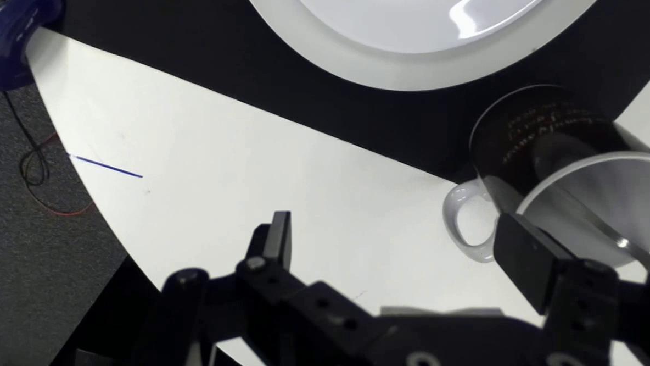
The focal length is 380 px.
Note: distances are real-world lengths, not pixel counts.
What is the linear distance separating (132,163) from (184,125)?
0.218 feet

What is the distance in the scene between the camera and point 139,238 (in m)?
0.377

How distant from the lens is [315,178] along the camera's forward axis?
33.0 cm

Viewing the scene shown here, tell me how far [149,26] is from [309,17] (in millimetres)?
117

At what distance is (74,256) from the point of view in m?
1.473

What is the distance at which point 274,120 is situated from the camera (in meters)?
0.301

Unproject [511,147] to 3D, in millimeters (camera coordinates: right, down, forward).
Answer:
(119, -23, 242)

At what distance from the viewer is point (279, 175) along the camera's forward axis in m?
0.330

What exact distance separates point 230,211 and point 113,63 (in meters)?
0.155

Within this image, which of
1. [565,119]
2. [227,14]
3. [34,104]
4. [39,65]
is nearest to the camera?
[565,119]

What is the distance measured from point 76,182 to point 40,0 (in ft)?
4.044

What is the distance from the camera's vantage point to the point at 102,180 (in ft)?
1.113

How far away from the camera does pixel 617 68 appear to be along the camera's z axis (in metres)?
0.267

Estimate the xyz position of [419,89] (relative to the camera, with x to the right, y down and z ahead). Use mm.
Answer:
(65, -64, 257)

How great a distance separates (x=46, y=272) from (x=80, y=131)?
1.592 m

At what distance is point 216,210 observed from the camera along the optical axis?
13.94 inches

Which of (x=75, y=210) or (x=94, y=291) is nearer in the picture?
(x=75, y=210)

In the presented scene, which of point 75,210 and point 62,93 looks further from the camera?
point 75,210

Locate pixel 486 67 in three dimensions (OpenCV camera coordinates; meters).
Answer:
(0.106, -0.076, 0.248)

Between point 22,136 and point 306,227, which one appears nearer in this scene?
point 306,227

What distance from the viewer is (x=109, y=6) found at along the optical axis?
257 mm

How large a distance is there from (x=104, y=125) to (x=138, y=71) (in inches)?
2.42

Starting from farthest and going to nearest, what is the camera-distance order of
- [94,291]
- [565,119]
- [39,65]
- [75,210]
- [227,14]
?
[94,291], [75,210], [39,65], [227,14], [565,119]
